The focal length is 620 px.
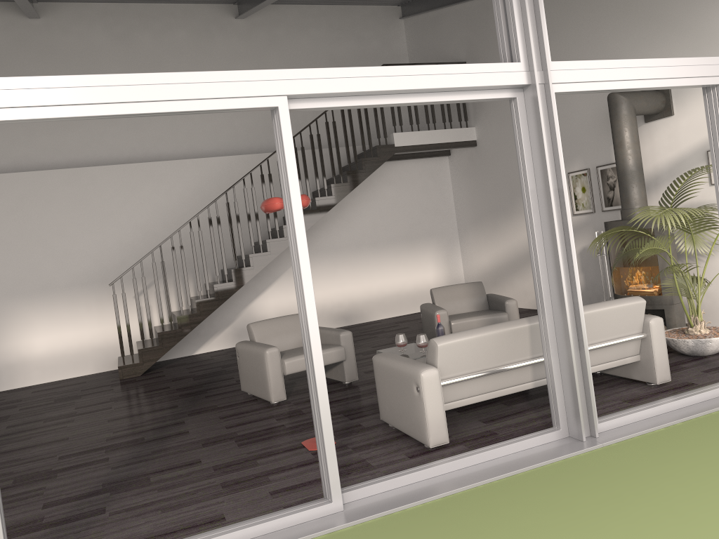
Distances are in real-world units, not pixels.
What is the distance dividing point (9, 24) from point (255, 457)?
867cm

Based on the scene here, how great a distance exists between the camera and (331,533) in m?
3.08

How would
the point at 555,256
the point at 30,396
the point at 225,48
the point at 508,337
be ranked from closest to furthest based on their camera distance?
the point at 555,256 → the point at 508,337 → the point at 30,396 → the point at 225,48

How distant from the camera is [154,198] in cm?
942

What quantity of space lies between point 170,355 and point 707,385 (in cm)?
728

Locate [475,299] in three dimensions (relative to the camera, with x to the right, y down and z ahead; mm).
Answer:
(1388, 644, 7434)

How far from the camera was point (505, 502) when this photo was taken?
125 inches

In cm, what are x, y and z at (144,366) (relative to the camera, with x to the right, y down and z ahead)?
(-289, 163, 835)

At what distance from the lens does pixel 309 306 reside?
3247 millimetres

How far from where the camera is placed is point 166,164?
9.50 metres

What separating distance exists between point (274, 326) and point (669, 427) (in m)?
3.85

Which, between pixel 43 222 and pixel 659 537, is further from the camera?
pixel 43 222

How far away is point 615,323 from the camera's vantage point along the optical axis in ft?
15.2

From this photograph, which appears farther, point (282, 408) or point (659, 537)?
point (282, 408)

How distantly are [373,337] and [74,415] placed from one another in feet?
13.2

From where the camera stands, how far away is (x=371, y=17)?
11.9 metres

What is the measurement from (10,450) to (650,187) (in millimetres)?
7063

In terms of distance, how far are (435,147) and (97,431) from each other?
6564 millimetres

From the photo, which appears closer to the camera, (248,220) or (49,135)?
(248,220)

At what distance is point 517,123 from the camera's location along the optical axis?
3.88 meters

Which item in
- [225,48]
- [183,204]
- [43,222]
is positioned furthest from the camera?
[225,48]

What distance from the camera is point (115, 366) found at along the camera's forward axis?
9.14 metres

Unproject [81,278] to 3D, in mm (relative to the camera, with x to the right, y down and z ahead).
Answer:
(-4027, 476, 9022)
